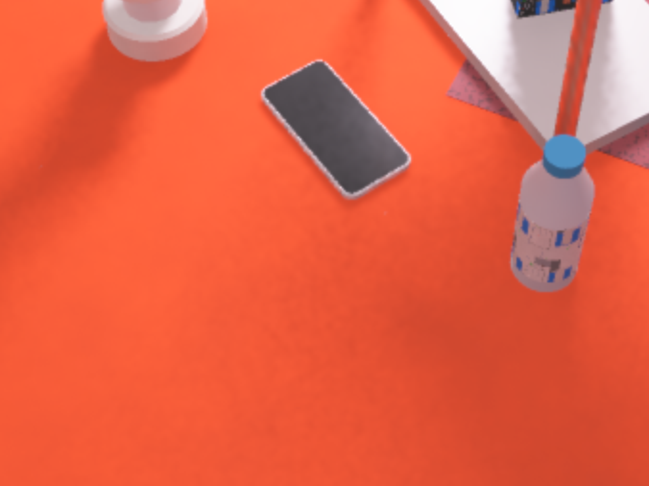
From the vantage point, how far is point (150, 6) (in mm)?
1129

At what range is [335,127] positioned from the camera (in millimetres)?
1110

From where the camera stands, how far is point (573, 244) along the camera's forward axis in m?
0.972

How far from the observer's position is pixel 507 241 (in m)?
1.052

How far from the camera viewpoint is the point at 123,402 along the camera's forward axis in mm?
991

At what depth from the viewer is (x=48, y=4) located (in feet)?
3.967

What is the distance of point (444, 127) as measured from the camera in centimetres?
111.6

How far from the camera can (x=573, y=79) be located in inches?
38.23

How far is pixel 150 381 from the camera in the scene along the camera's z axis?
100.0 cm
